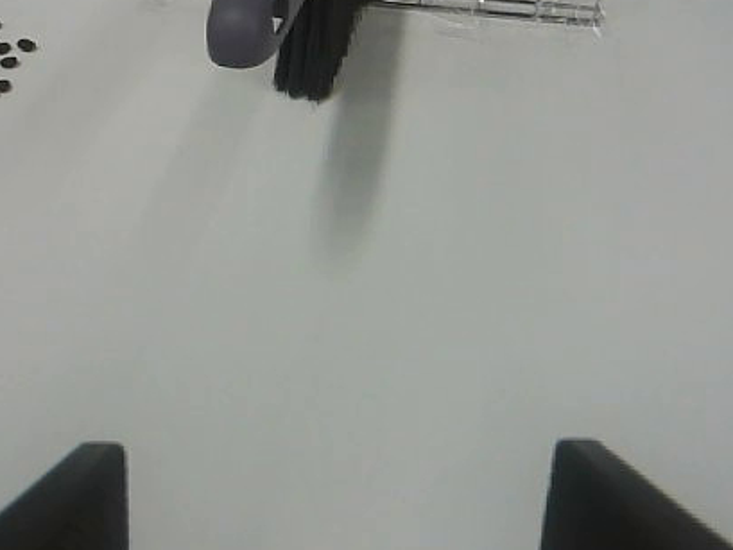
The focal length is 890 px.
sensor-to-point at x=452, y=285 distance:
436 mm
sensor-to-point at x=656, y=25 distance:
567 mm
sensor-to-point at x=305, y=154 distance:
491 mm
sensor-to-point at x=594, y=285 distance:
437 mm
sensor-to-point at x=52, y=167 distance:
482 mm
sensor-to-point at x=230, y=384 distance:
398 mm
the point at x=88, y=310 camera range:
422 mm
